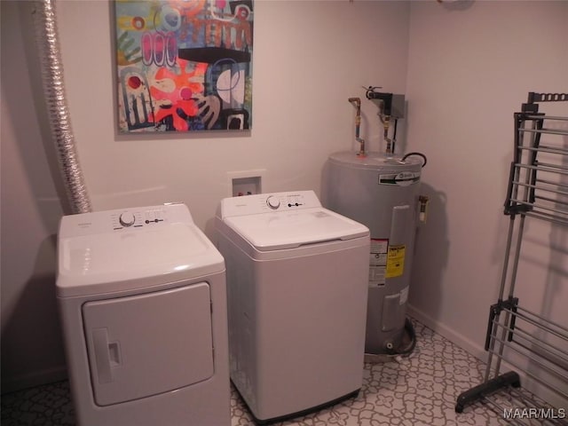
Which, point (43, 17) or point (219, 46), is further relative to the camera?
point (219, 46)

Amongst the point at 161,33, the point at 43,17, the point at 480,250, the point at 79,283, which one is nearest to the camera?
the point at 79,283

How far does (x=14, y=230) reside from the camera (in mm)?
1848

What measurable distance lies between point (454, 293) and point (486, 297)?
0.20 m

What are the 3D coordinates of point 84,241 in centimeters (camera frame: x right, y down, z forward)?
(-76, 11, 161)

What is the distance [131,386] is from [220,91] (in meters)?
1.36

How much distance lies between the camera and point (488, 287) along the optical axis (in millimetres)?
2232

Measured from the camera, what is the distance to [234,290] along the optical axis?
1850mm

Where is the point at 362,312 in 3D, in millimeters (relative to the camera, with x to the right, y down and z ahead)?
(351, 446, 1871)

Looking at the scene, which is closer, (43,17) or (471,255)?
(43,17)

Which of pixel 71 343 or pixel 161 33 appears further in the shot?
pixel 161 33

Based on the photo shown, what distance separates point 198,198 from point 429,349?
154 cm

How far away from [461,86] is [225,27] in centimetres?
127

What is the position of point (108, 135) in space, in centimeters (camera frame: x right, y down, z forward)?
(-80, -35, 191)

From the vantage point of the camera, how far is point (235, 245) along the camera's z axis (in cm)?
178

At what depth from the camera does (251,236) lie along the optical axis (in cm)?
167

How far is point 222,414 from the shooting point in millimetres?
1530

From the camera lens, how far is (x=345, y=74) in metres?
2.40

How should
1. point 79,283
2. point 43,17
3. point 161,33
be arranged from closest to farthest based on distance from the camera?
point 79,283
point 43,17
point 161,33

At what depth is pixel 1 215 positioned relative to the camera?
182 centimetres

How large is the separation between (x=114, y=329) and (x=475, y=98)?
200 cm

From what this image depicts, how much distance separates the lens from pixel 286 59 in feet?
7.26

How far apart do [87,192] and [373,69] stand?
1.70 m
